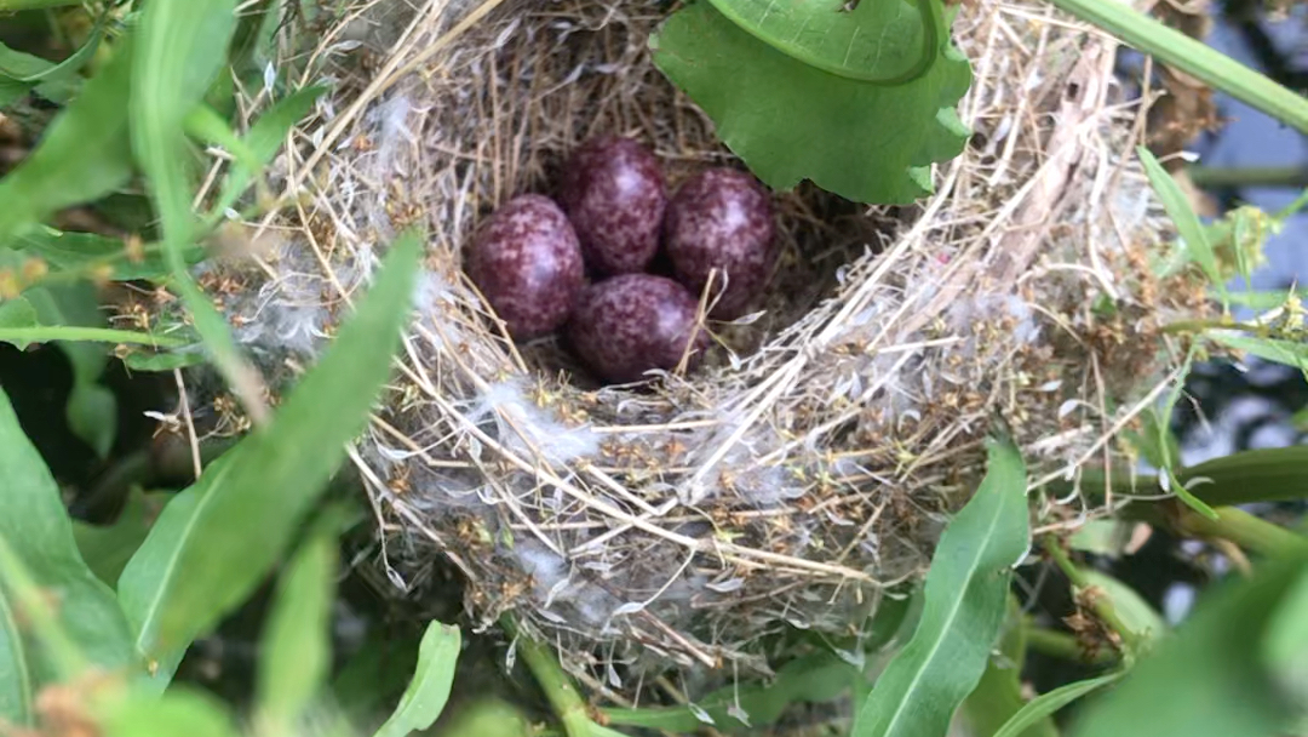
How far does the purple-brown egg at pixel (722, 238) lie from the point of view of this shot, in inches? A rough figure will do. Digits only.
8
